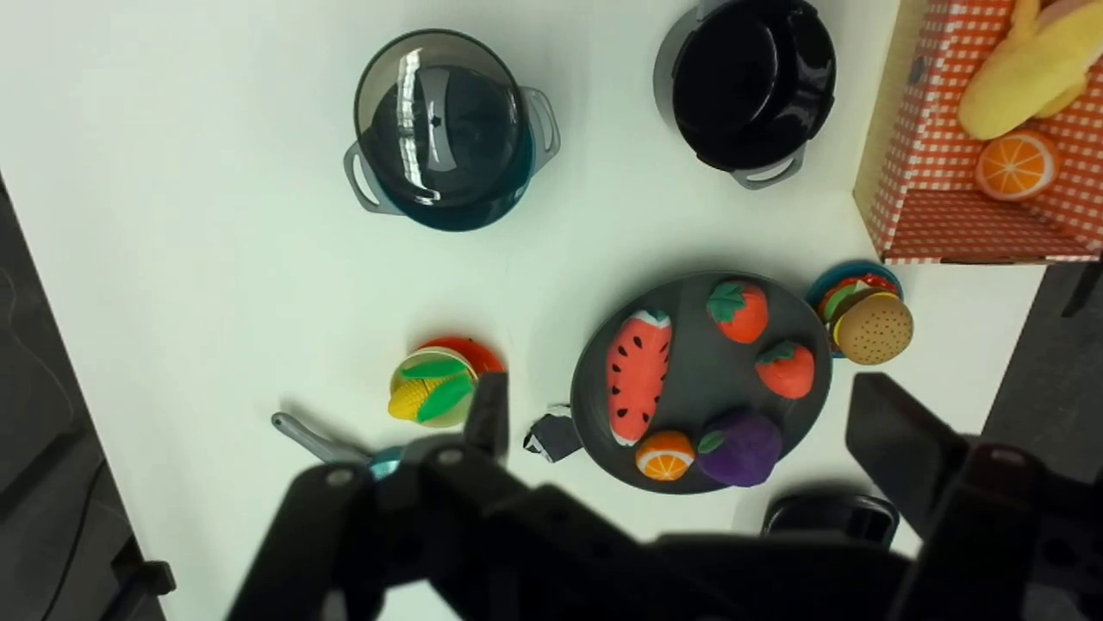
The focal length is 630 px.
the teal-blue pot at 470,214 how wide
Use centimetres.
About 12.9 cm.

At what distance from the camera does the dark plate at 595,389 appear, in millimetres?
About 605 mm.

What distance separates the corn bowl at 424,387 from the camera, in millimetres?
About 553 mm.

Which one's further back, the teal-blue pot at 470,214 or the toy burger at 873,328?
The toy burger.

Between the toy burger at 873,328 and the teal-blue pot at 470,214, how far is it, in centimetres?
About 36.0 cm.

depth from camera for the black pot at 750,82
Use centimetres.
About 49.9 cm.

